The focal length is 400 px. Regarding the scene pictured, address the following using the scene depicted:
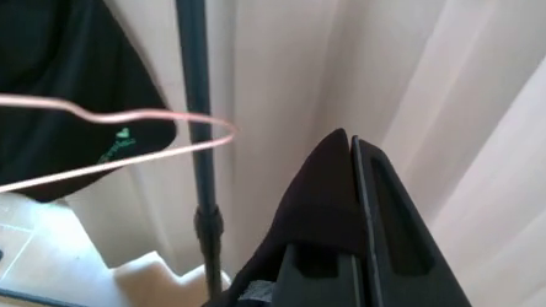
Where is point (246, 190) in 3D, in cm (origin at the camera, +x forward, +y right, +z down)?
(83.8, -5.0, 7.9)

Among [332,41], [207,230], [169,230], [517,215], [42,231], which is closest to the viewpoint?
[207,230]

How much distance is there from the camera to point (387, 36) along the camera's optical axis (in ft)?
1.74

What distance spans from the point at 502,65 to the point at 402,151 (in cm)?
22.8

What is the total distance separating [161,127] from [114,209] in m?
0.43

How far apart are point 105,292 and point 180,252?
12.01 inches

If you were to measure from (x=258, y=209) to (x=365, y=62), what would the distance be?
1.519 feet

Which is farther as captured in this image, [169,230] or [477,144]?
[169,230]

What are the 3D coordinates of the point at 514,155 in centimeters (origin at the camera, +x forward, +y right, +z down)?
(60.7, 39.5, 0.2)

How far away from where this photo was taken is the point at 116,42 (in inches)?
22.19

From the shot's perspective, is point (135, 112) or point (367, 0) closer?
point (367, 0)

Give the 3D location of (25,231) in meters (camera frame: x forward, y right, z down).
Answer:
(1.396, -0.805, 0.259)

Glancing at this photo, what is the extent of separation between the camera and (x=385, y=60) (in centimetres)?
55.6

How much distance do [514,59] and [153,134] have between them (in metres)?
0.59

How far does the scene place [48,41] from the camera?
506 mm

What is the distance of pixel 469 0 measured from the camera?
1.524ft

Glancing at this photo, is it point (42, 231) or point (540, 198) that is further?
point (42, 231)

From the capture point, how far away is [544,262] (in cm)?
82.4

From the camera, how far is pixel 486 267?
0.90m

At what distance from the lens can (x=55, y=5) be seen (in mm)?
488

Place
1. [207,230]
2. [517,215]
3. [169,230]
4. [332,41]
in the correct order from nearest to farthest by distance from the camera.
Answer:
[207,230]
[332,41]
[517,215]
[169,230]

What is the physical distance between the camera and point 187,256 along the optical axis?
121.1 centimetres

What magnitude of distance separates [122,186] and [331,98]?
0.59 m
